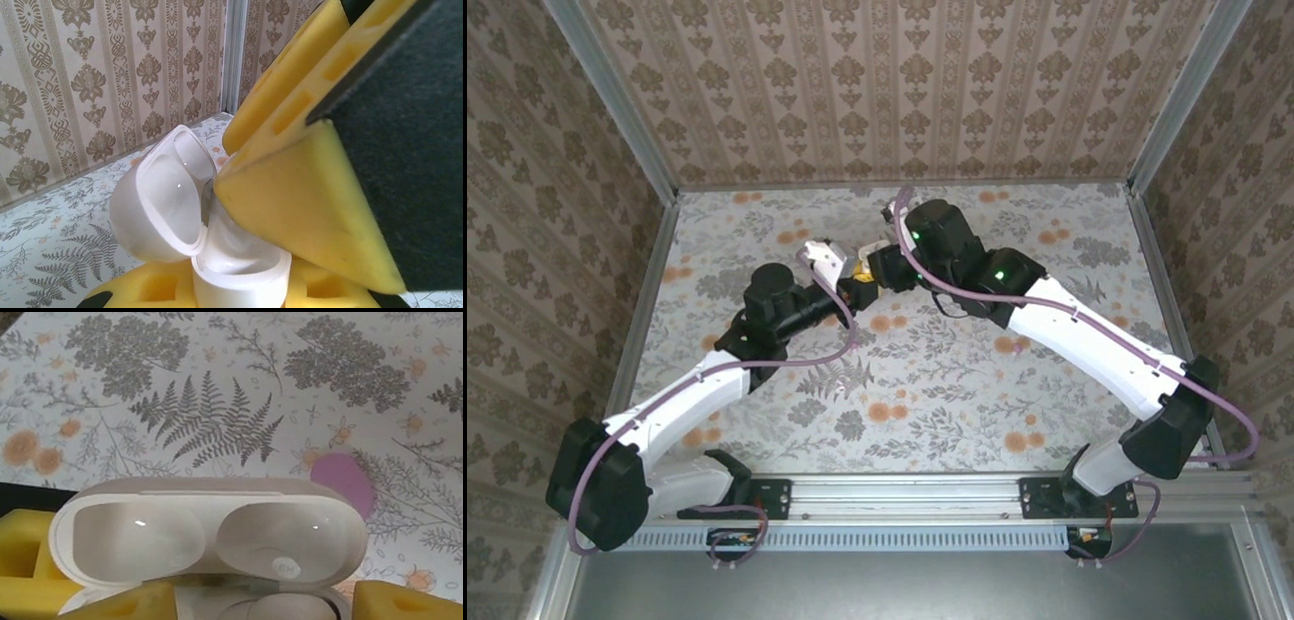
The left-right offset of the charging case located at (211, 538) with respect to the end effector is 1.0 centimeters left.
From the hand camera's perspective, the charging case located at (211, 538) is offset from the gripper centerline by 1.2 centimeters up.
